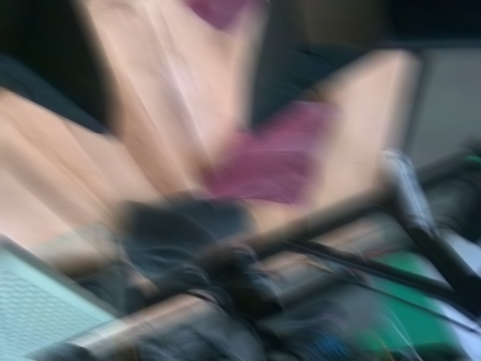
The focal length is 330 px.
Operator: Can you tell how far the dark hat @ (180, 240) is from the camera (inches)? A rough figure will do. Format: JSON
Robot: {"answer_in": 19}
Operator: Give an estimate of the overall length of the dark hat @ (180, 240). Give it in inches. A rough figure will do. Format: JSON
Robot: {"answer_in": 9}
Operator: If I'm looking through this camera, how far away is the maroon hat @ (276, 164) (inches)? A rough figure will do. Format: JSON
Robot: {"answer_in": 17}
